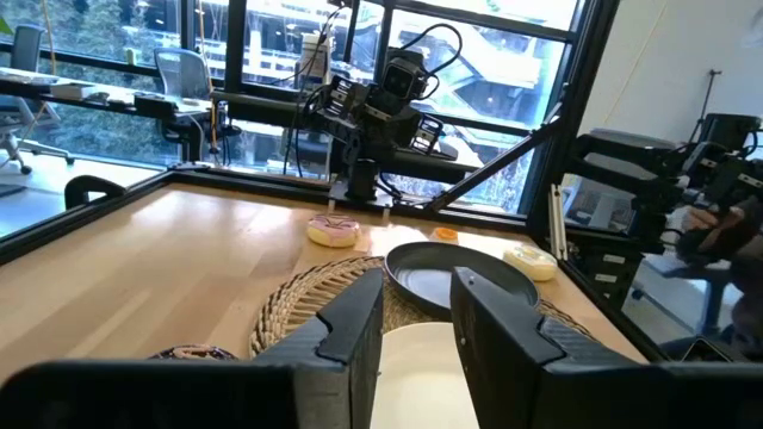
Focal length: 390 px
sideways offset the white plate located at (422, 399) vs gripper
In mm, please. Return JSON. Use signs: + is right. Answer: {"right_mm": 20}
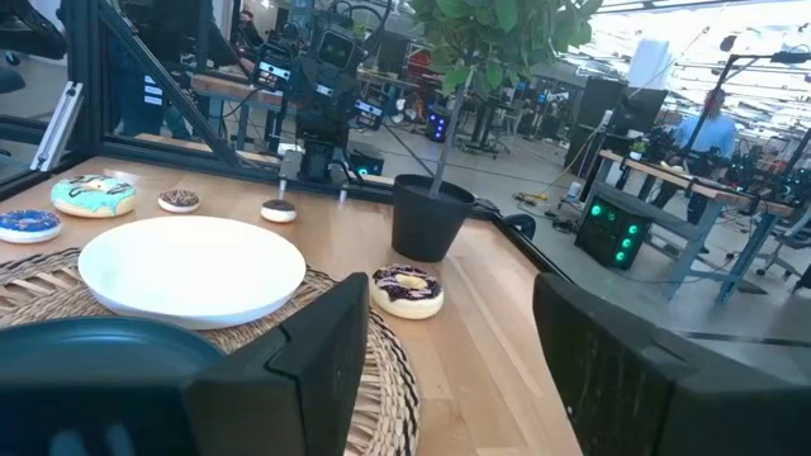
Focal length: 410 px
sideways offset the white donut located at (407, 291) vs gripper
In mm, please. Return JSON. Positive means right. Answer: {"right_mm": -9}
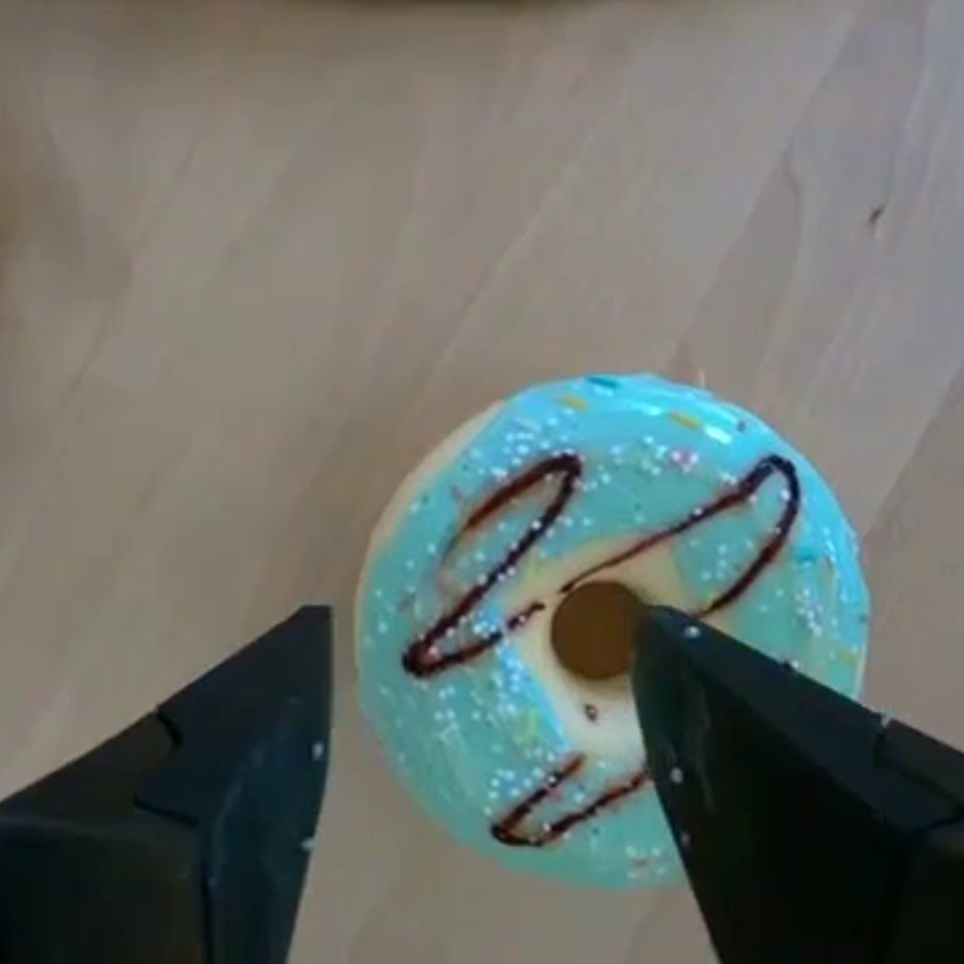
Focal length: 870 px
sideways offset the blue-iced donut located at (617, 480) vs gripper
In mm, please. Return JSON. Count right as positive. Answer: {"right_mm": 26}
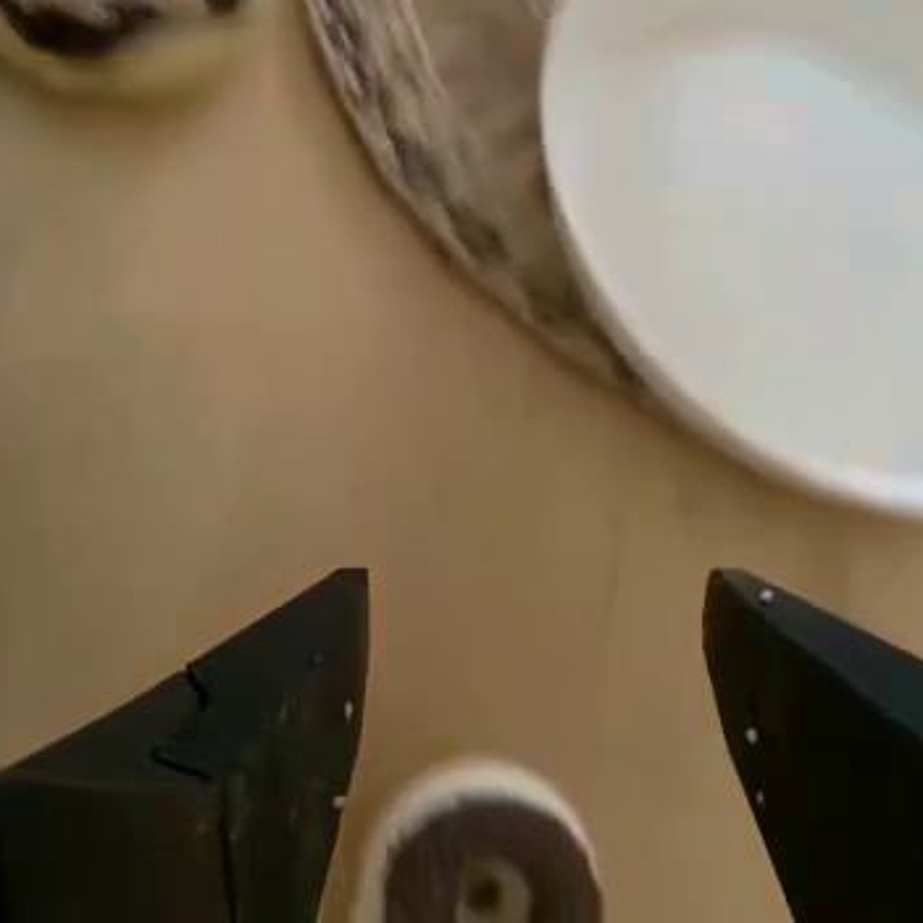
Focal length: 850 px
sideways offset the white plate located at (882, 209) vs gripper
In mm, please. Return JSON. Count right as positive. Answer: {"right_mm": 121}
